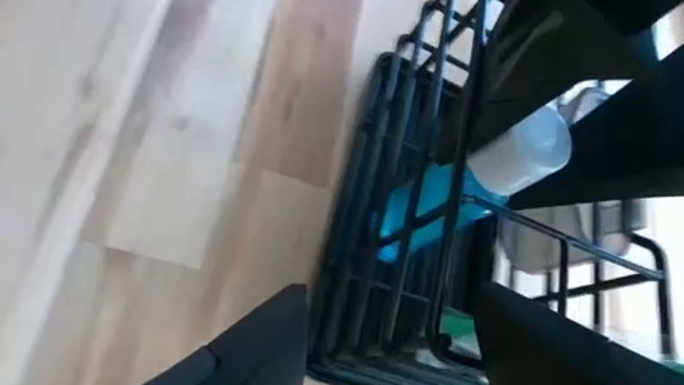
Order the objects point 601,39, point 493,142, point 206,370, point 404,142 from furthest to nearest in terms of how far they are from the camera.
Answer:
1. point 404,142
2. point 493,142
3. point 601,39
4. point 206,370

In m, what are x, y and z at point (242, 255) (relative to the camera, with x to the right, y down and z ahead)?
(-0.040, 0.025, 0.191)

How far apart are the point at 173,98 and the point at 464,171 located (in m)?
0.129

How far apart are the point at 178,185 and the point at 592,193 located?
0.147 meters

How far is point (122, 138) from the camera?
7.43 inches

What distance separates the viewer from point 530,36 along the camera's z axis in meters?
0.106

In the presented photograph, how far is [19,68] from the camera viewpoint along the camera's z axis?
7.20 inches

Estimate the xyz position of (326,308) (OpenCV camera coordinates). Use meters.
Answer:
(-0.006, 0.045, 0.182)

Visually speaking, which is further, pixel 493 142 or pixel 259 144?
pixel 259 144

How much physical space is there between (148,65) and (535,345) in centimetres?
18.6

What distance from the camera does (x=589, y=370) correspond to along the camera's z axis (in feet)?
0.208

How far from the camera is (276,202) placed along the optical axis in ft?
0.672

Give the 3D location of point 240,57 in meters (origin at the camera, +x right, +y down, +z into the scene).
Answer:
(-0.046, -0.061, 0.223)

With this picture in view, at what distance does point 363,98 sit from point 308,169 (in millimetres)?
52

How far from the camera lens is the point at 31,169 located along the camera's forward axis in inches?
6.78

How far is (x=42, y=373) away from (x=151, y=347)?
0.033m

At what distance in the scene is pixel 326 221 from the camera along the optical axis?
0.691 feet

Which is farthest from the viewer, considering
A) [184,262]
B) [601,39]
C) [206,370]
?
[184,262]

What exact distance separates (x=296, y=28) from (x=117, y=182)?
115 mm

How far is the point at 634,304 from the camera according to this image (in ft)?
0.884

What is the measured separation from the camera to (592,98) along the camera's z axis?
0.512 feet

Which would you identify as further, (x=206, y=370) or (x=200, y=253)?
(x=200, y=253)

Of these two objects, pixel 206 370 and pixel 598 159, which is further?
pixel 598 159
